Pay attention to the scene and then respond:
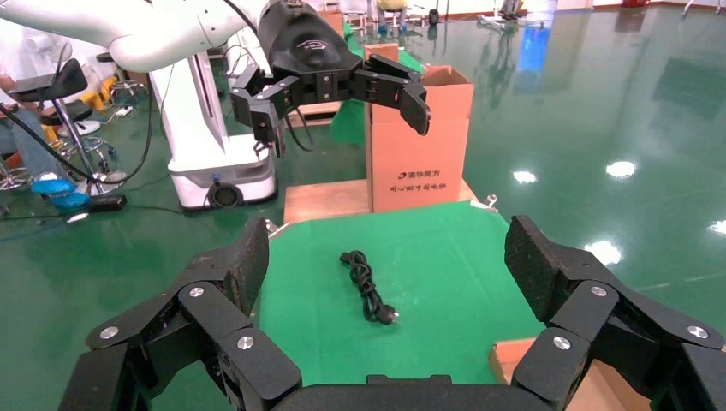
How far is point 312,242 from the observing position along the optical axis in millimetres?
899

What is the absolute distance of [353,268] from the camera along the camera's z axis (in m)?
0.804

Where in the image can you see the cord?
(366, 287)

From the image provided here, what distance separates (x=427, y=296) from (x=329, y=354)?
0.222m

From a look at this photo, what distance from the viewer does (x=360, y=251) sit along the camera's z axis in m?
0.841

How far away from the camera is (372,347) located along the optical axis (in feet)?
2.119

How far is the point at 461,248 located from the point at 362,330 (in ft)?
1.029

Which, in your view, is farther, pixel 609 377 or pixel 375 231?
pixel 375 231

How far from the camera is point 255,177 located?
2.301 metres

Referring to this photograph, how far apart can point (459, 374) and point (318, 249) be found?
0.419 metres

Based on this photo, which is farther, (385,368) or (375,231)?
(375,231)

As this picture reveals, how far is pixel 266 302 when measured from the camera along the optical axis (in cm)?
74.6

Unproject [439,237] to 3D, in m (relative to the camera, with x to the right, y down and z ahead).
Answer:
(0.177, 0.067, 0.890)

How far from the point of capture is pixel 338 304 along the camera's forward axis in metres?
0.730

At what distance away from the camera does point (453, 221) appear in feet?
3.101

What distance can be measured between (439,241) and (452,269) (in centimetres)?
10.0

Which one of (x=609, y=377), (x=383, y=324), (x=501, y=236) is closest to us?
(x=609, y=377)

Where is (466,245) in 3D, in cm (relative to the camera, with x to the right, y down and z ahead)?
(23.2, 8.2, 86.2)
